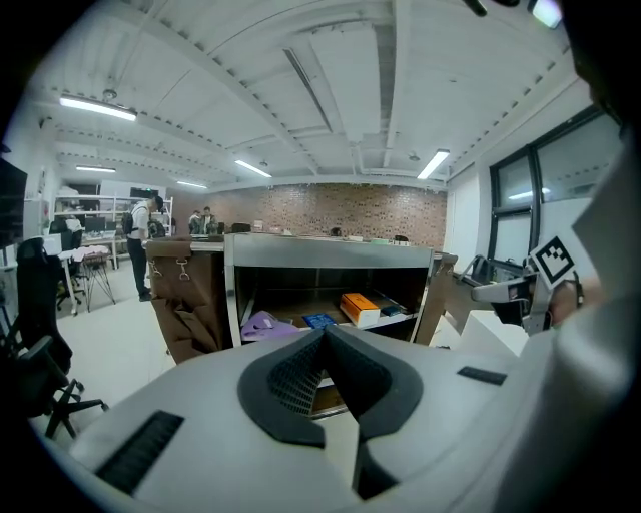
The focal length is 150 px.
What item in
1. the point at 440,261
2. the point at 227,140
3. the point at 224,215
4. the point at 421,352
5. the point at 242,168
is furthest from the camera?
the point at 224,215

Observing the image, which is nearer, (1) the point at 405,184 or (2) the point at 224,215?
(1) the point at 405,184

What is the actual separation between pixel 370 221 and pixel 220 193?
5.184m

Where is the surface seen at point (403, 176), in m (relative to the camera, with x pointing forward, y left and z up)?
(3.235, -2.016, 1.925)

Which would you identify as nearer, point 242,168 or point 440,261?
point 440,261

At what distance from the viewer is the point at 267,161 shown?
3430 mm

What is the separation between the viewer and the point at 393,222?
347.1cm

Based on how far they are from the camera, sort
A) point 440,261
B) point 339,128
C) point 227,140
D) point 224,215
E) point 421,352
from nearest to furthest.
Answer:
point 421,352
point 440,261
point 339,128
point 227,140
point 224,215

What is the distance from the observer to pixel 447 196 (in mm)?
3036

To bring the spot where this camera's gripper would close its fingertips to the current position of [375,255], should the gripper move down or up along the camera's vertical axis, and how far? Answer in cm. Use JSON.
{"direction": "up", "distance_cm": 4.8}

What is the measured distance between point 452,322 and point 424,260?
7.106ft

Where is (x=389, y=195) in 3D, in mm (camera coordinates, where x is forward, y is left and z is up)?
(3451, -1683, 1464)

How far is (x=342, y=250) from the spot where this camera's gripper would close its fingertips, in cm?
32.8

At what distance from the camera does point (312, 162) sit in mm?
3422

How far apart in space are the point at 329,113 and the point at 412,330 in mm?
2334

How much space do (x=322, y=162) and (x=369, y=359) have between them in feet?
13.632

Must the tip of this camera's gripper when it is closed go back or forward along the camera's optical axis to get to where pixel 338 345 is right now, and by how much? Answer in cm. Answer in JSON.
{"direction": "back", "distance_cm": 2.0}

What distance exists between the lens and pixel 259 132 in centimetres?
220.5

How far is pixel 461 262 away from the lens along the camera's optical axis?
8.047ft

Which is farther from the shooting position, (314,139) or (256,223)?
(256,223)

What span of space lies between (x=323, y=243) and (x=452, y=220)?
398.2 centimetres

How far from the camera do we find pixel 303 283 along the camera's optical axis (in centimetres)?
87.4

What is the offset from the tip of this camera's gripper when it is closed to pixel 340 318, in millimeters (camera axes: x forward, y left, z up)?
(460, -65, -200)

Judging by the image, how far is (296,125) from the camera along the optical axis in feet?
6.786

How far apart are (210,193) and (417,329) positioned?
671.7 centimetres

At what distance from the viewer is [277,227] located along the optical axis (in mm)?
4200

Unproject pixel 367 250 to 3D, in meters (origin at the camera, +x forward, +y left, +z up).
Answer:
(0.452, -0.139, 0.010)
